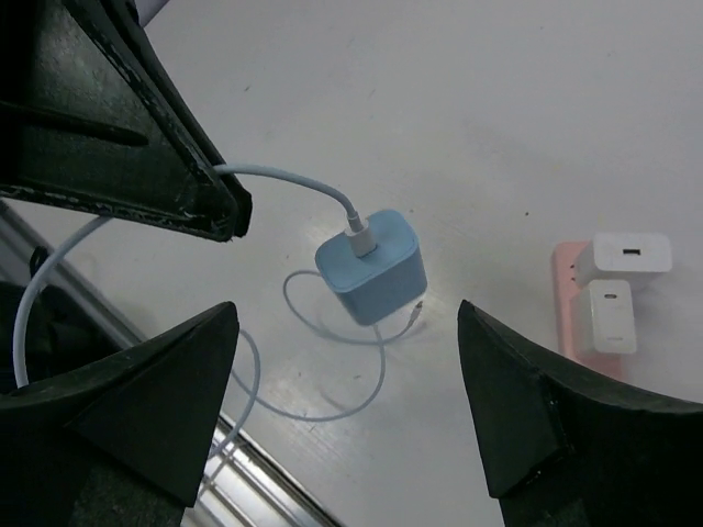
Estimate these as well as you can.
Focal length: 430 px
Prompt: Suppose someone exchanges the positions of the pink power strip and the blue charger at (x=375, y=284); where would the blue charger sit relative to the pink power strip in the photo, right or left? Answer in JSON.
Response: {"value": "right"}

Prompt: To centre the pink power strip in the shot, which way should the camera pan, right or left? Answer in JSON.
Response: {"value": "right"}

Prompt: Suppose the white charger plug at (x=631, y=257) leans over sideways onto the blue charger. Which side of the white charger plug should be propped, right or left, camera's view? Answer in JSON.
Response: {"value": "left"}

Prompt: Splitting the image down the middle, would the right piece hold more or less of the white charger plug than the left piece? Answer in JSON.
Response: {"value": "more"}

